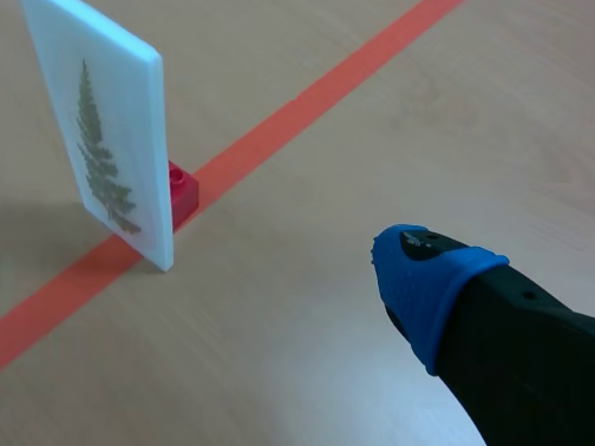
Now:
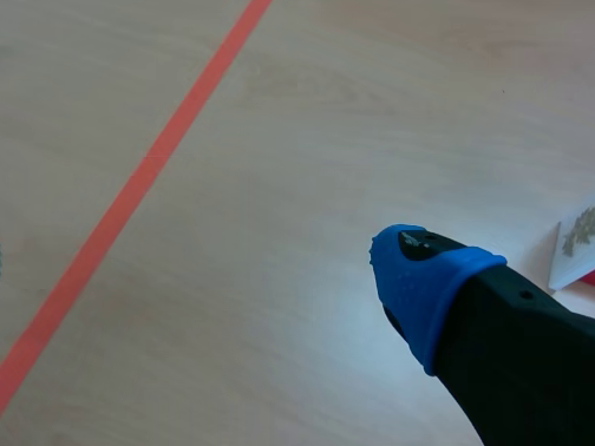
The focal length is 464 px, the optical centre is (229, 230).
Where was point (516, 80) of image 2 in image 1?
out of view
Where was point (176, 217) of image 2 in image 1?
[232, 268]
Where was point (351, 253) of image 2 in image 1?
hidden
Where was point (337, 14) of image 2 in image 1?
[555, 48]
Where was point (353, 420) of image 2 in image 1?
out of view
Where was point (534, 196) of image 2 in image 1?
out of view
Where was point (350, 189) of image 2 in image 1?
hidden
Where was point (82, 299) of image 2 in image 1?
[37, 348]
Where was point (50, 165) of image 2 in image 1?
hidden
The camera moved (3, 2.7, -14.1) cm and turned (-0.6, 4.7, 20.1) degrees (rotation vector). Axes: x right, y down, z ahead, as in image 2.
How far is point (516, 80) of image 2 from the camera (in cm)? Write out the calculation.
In image 1: out of view, so can't triangulate
Estimated depth ~ 39.9 cm
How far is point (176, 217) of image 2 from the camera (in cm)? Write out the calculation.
In image 1: (232, 268)
Lens distortion: small
Corrected for the turn = (232, 268) rotated by (0.6, -4.7, -20.1) degrees = (207, 267)
Shift in y = 267 - 217 = 50 px
Pixels from centre = 267 - 230 = 37 px
Depth = (focal length * move down - pixels from centre * move ahead) / shift = (464 * 2.7 - 37 * (-14.1)) / 50 = (1252.8 - (-521.7)) / 50 = 1774.5 / 50 = 35.5 cm
